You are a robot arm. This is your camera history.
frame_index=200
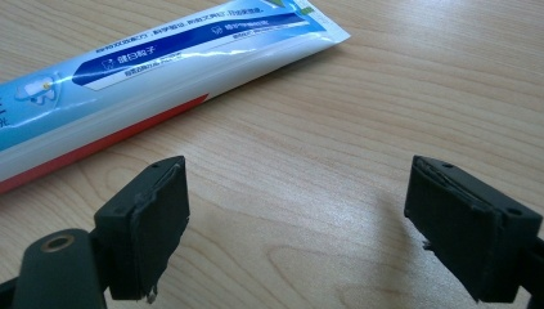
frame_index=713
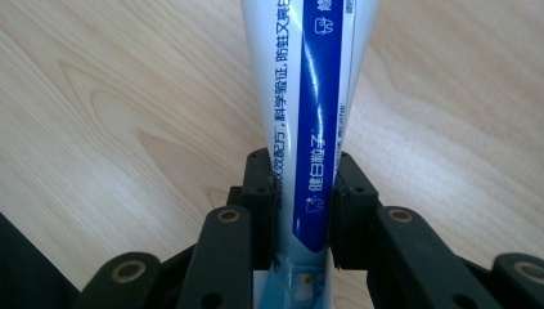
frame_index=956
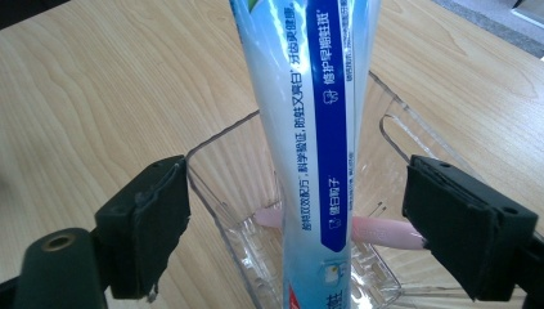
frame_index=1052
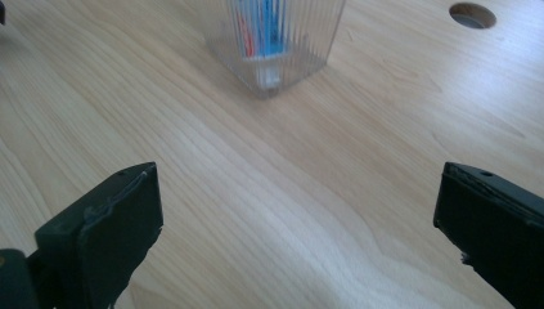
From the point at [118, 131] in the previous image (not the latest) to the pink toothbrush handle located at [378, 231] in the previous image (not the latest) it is 236 millimetres.
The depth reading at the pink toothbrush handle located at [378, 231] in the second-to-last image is 127 millimetres.
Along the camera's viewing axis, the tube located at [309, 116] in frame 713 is 76 millimetres out.
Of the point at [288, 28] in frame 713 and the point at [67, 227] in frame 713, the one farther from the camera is the point at [67, 227] in frame 713.
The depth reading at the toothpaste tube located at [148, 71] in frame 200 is 114 millimetres.
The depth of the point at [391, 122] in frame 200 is 129 millimetres.
